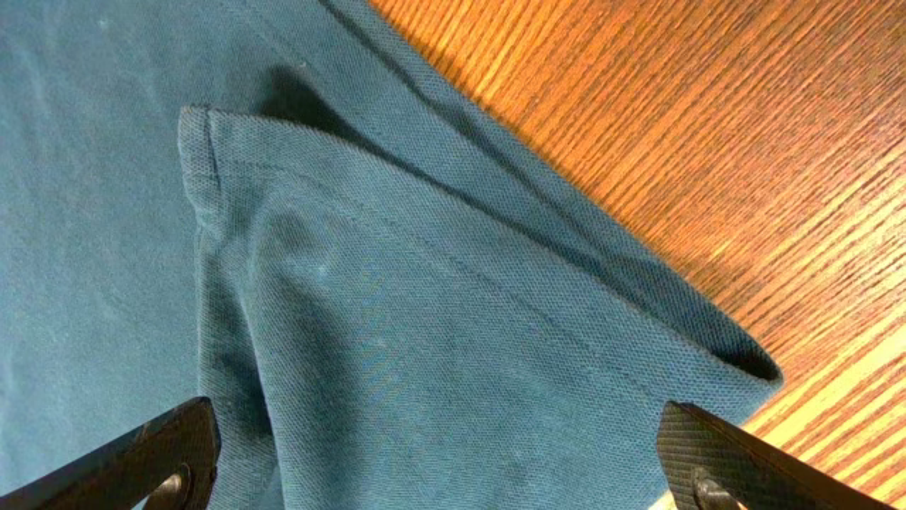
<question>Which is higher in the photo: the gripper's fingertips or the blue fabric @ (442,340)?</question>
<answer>In the photo, the blue fabric @ (442,340) appears higher than the gripper's fingertips.</answer>
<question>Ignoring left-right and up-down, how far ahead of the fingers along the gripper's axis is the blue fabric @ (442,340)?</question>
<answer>About 5.4 cm along the axis.</answer>
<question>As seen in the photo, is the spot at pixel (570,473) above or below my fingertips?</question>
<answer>The spot at pixel (570,473) appears below the fingertips in the photo.</answer>
